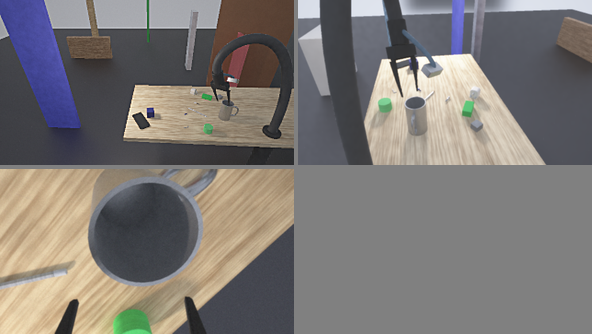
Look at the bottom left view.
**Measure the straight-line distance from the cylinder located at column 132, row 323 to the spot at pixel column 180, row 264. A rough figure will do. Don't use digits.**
sixteen centimetres

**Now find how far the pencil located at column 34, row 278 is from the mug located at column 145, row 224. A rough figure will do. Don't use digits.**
fourteen centimetres

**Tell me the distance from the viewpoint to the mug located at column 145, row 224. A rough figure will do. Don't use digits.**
twenty-three centimetres

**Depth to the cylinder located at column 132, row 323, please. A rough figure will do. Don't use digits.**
twenty-seven centimetres

